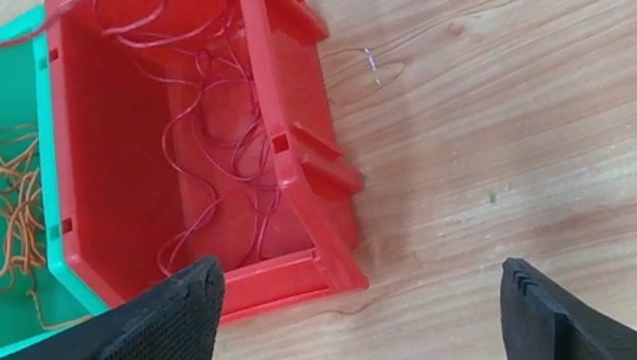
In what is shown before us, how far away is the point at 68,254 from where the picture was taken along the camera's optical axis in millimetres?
289

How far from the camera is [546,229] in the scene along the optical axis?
268mm

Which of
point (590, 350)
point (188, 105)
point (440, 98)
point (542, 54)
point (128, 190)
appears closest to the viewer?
point (590, 350)

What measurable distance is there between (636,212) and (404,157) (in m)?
0.112

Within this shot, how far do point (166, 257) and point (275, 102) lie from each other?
0.125 m

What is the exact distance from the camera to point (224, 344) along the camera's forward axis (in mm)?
335

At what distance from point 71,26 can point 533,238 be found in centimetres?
25.2

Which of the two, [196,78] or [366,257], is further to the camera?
[196,78]

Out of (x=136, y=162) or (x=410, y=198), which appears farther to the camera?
(x=136, y=162)

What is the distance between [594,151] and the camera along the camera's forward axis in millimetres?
265

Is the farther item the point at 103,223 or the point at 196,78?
the point at 196,78

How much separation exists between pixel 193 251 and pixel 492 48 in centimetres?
19.4

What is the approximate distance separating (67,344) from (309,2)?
29.0 centimetres

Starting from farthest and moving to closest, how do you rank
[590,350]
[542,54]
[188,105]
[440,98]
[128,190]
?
[188,105]
[128,190]
[440,98]
[542,54]
[590,350]

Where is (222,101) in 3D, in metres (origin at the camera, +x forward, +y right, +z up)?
(0.366, -0.054, 0.045)

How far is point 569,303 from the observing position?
109mm

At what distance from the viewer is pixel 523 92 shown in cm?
28.6

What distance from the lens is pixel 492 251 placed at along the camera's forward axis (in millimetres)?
278

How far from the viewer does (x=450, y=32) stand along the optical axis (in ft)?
1.019

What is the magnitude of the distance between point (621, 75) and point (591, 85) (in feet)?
0.045

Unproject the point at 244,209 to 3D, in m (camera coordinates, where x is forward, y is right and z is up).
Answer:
(0.344, -0.039, -0.016)

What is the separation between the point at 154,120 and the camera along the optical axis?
0.365 metres

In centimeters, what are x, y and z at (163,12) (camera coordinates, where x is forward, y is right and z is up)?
(34.2, -8.1, 8.9)
